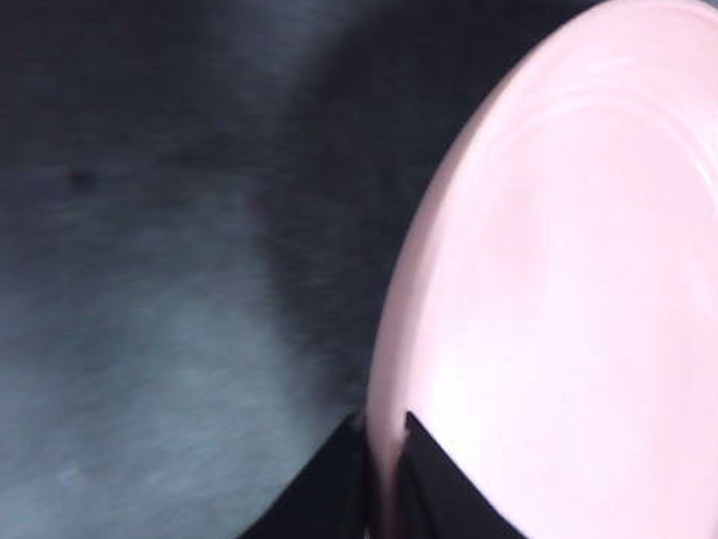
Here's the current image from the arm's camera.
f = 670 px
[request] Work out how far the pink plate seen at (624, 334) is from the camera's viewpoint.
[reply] around 183 mm
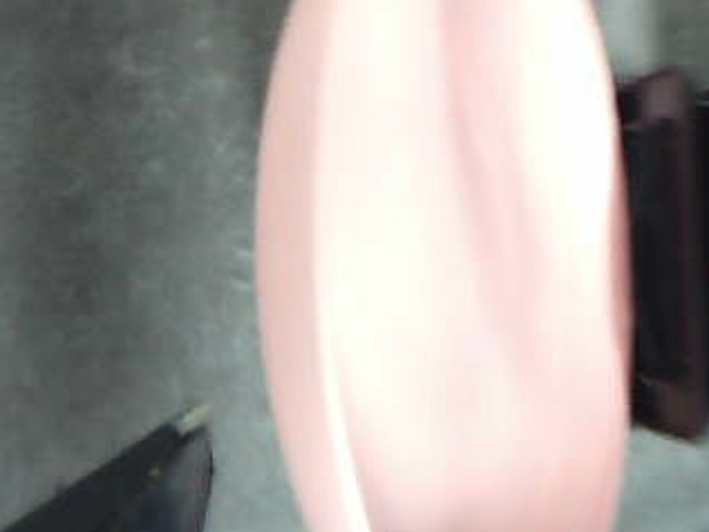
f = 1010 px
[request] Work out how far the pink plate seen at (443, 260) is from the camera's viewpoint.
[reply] around 265 mm
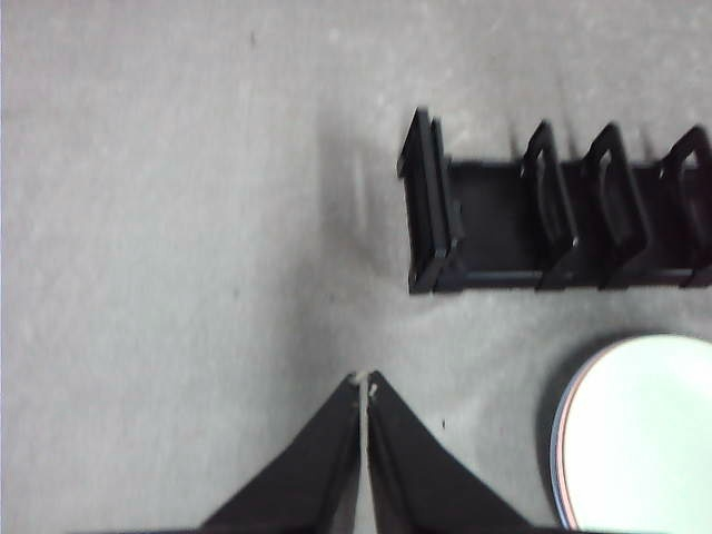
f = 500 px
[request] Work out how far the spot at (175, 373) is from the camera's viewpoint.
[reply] around 361 mm
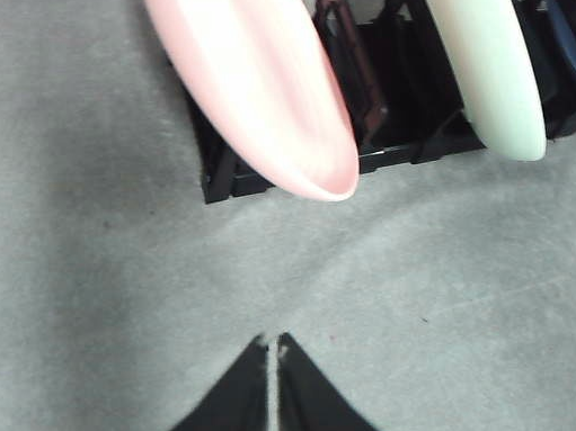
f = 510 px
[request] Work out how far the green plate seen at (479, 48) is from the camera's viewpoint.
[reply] around 255 mm
